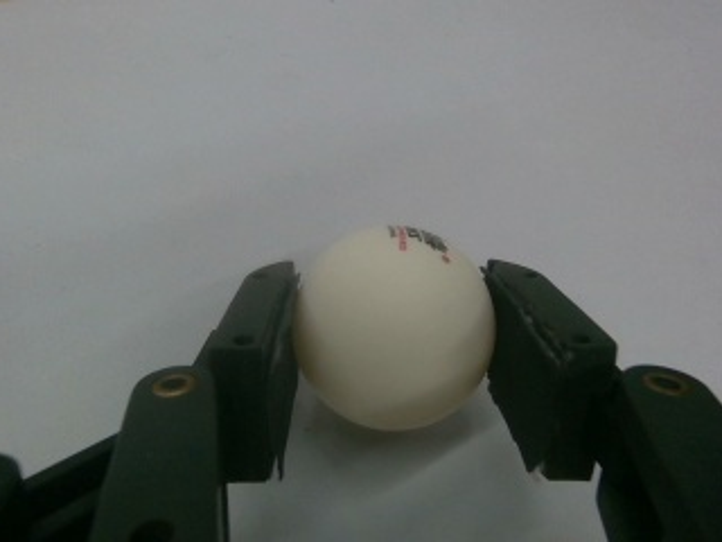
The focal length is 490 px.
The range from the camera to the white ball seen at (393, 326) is 72 millimeters.
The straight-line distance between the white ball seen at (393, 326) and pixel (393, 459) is 44 millimeters.
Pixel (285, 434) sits 78 millimeters from the camera.
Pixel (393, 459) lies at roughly 103 millimeters from the camera.
